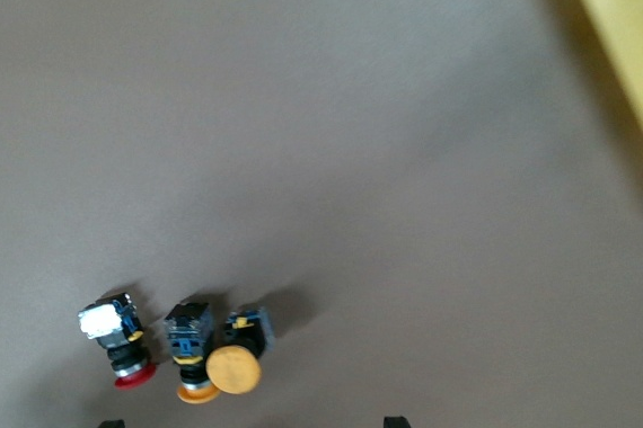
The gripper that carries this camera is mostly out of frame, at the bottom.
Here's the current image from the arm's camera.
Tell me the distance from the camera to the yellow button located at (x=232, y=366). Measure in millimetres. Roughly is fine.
309 mm.
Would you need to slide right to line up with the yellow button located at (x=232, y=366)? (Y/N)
N.
